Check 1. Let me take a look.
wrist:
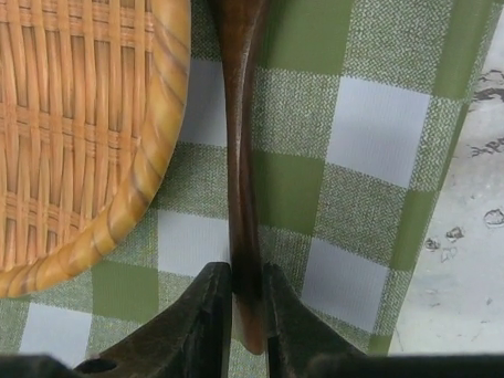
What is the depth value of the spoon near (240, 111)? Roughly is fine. Estimated at 129 mm.
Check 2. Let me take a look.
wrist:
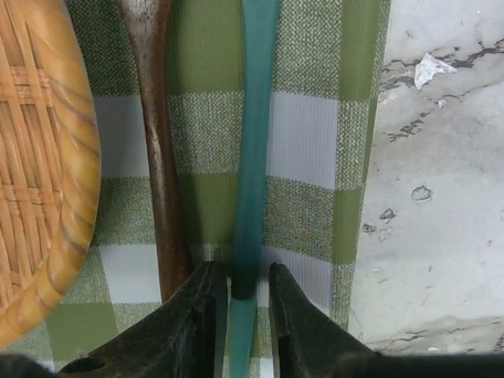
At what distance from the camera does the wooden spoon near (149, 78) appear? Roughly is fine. The camera is 116 mm from the wooden spoon near (149, 78).
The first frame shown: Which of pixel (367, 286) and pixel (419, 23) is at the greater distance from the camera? Pixel (367, 286) is the farther one.
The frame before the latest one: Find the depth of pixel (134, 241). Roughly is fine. I'd say 161 mm.
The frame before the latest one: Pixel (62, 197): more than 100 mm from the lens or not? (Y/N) Y.
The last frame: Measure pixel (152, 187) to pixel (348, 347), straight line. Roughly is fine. About 72 mm apart.
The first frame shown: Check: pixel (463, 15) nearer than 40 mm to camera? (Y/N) N.
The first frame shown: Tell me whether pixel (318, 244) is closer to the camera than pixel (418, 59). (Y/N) N.
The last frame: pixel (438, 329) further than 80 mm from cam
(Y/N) Y.
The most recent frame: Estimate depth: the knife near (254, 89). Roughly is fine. Roughly 122 mm from the viewpoint.
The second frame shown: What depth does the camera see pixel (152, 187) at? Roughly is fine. About 131 mm from the camera.
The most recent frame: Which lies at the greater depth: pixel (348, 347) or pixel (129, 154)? Pixel (129, 154).
